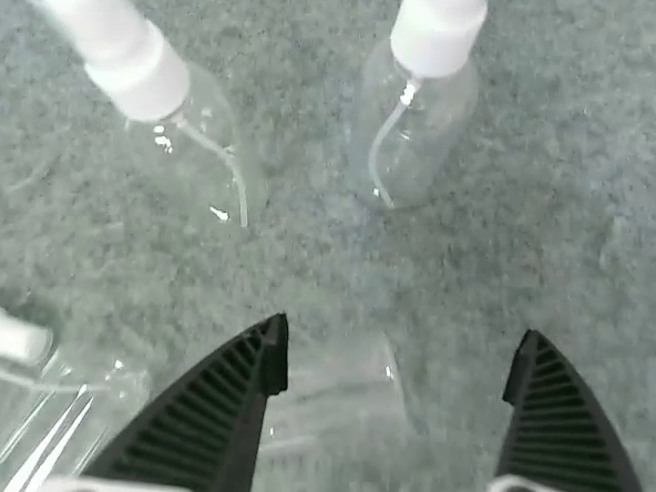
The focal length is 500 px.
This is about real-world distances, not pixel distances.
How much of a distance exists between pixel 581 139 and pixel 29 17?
32.8cm

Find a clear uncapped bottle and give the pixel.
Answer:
(346, 401)

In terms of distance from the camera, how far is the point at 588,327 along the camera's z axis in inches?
9.73

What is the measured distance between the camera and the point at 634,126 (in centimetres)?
27.0

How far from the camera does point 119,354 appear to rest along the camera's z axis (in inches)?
10.16

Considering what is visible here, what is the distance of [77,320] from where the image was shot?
0.262m

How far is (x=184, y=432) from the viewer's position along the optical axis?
90 millimetres

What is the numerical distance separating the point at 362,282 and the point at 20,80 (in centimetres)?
23.3

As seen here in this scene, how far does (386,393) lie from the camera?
0.243m

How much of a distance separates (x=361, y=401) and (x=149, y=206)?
0.505 ft

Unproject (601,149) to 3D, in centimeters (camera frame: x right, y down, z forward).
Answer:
(14.2, -5.1, 26.6)

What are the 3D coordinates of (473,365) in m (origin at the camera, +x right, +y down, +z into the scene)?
(0.071, 0.058, 0.245)

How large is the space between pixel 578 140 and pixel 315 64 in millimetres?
150

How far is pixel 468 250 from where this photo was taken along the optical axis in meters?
0.255

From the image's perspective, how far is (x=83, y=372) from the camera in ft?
0.841
